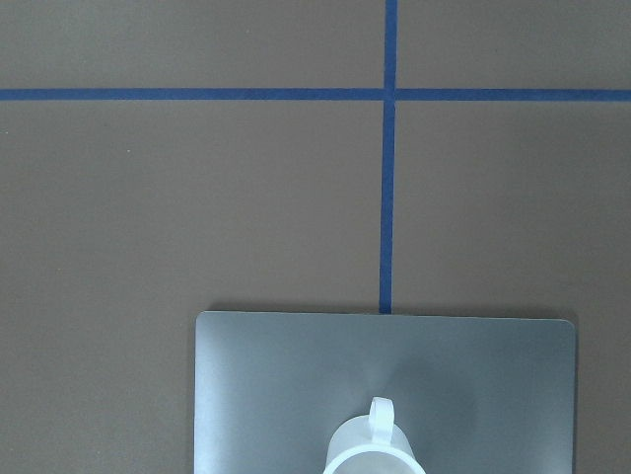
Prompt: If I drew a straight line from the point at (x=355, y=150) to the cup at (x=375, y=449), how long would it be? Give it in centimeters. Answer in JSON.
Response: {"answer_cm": 22.6}

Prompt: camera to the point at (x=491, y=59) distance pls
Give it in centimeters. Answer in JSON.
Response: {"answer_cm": 37.3}

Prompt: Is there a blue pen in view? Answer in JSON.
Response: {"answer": false}

